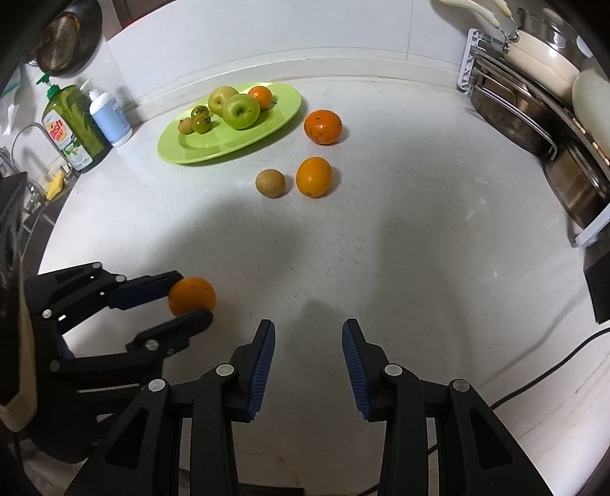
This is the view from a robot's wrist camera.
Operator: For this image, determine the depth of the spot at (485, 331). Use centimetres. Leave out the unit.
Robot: 14.5
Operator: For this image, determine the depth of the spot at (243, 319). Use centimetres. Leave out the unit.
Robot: 16.8
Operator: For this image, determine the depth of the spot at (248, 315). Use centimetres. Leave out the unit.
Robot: 16.9
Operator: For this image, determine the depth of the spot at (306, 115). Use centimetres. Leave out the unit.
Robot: 27.9
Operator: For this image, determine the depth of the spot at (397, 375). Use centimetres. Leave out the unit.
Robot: 7.2
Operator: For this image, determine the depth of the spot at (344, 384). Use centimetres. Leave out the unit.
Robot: 14.3
